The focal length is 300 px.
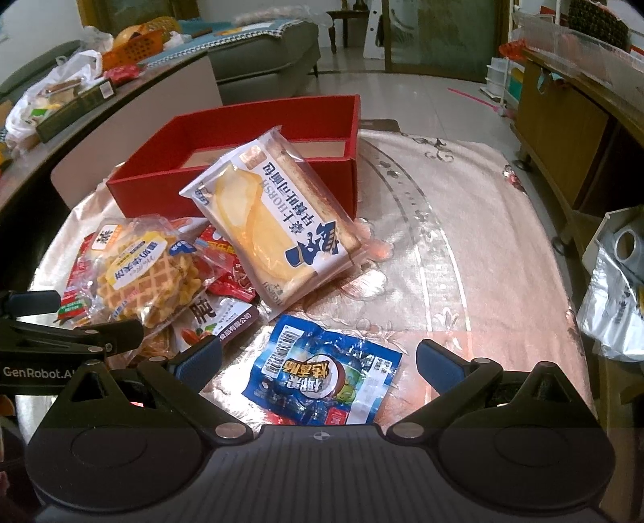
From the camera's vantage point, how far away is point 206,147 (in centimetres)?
42.3

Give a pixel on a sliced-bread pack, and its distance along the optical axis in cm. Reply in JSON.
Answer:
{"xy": [278, 221], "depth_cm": 22.1}

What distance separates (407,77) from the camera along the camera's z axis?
1.425 metres

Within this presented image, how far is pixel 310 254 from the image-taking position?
8.71 inches

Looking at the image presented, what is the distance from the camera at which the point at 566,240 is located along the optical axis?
528 millimetres

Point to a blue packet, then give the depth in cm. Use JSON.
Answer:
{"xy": [322, 374], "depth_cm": 18.3}

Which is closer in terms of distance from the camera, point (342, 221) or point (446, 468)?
point (446, 468)

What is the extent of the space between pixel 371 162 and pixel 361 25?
269.7 cm

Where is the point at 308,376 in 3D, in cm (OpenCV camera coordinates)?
(-0.8, 6.6, 18.3)

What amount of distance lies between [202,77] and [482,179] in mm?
725

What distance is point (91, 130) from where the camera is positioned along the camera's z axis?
352 millimetres

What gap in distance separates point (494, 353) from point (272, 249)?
0.602ft

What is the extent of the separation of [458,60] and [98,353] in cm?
203.9

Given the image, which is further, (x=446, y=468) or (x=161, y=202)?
(x=161, y=202)

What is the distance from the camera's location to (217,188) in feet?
0.717

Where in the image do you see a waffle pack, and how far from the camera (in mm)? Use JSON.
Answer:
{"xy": [145, 274], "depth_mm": 188}

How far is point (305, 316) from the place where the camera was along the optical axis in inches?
8.93

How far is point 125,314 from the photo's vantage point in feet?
0.561

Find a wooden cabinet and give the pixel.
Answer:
[564, 121]

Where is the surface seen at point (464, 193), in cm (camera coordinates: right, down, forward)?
(15.9, -8.7, 29.9)

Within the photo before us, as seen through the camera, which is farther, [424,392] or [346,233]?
[346,233]

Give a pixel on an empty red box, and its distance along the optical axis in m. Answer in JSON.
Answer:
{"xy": [161, 189], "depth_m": 0.273}
